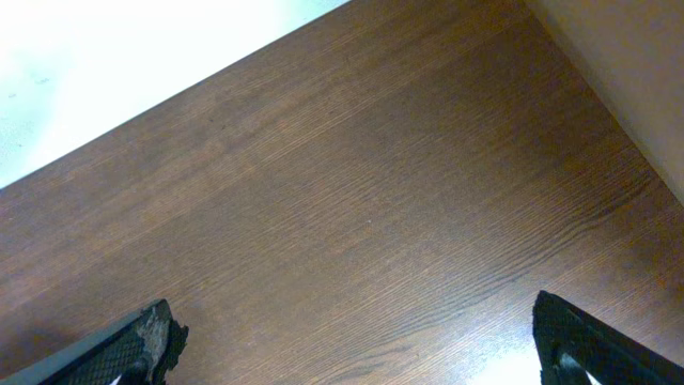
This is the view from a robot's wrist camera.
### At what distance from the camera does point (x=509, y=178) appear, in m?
0.430

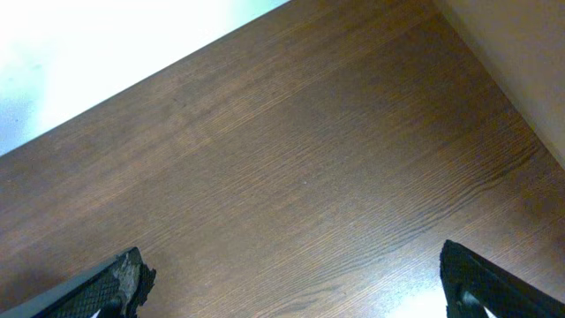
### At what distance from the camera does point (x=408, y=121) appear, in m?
0.438

